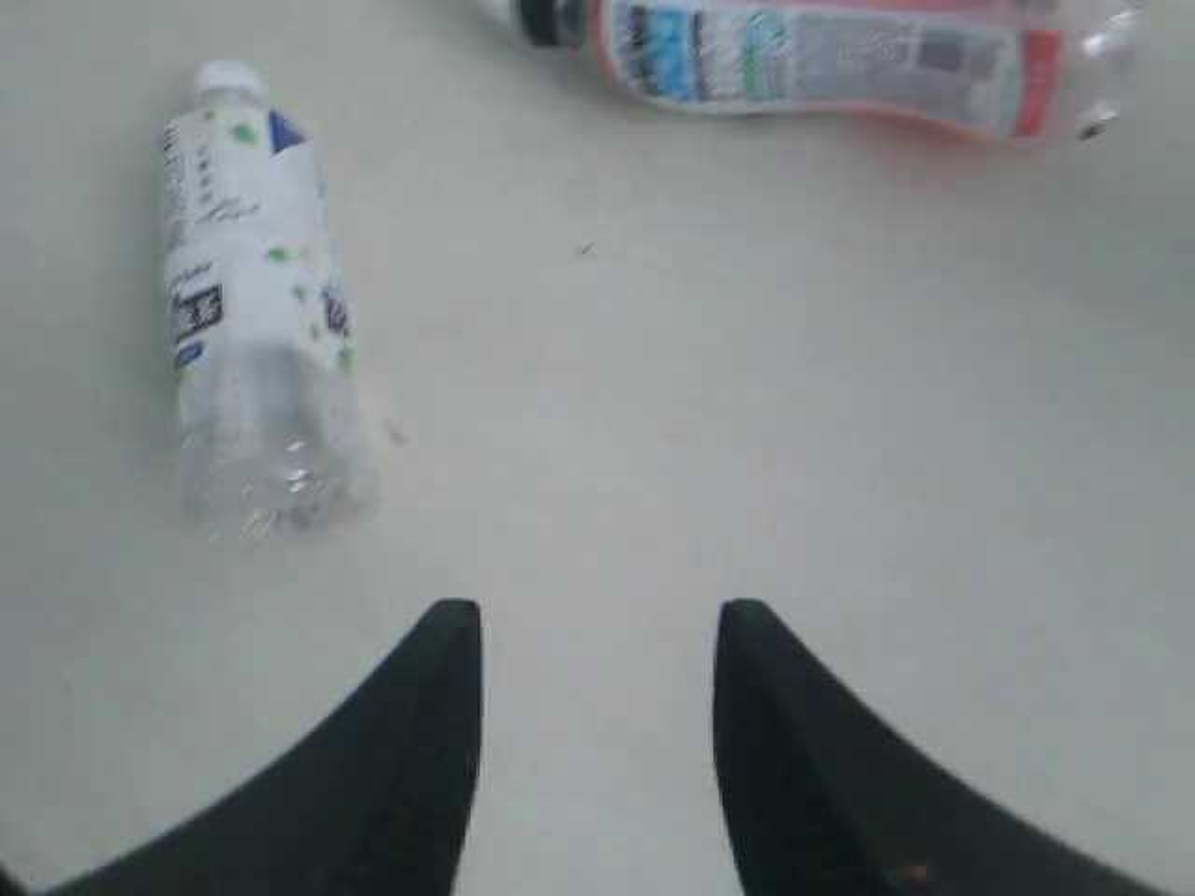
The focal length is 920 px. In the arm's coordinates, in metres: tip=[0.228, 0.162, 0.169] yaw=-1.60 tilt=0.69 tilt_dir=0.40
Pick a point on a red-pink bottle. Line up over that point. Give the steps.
Red-pink bottle: pixel (841, 56)
Spot straight below the gripper: (771, 659)
Gap right in the image ~ 0.032 m
Gap up in the image ~ 0.191 m
Image right, in the arm's axes = (cos(yaw), sin(yaw)) = (cos(-1.60), sin(-1.60)) = (-0.029, -1.000)
Image up, in the arm's axes = (-sin(yaw), cos(yaw)) = (1.000, -0.029)
Move = gap right * image right + gap up * image up = 0.032 * (-0.029, -1.000) + 0.191 * (1.000, -0.029) = (0.190, -0.038) m
Target = tip + move = (0.228, 0.162) + (0.190, -0.038) = (0.418, 0.124) m
Length of the move = sqrt(0.190**2 + (-0.038)**2) = 0.194 m
Lined up already (within 0.02 m)? 0.194 >= 0.02, so no
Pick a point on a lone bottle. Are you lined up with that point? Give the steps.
Lone bottle: pixel (253, 299)
Spot straight below the gripper: (771, 659)
Gap right in the image ~ -0.173 m
Gap up in the image ~ 0.120 m
Image right, in the arm's axes = (cos(yaw), sin(yaw)) = (cos(-1.60), sin(-1.60)) = (-0.029, -1.000)
Image up, in the arm's axes = (-sin(yaw), cos(yaw)) = (1.000, -0.029)
Move = gap right * image right + gap up * image up = -0.173 * (-0.029, -1.000) + 0.120 * (1.000, -0.029) = (0.125, 0.170) m
Target = tip + move = (0.228, 0.162) + (0.125, 0.170) = (0.353, 0.332) m
Length of the move = sqrt(0.125**2 + 0.170**2) = 0.211 m
Lined up (within 0.02 m)? 0.211 >= 0.02, so no
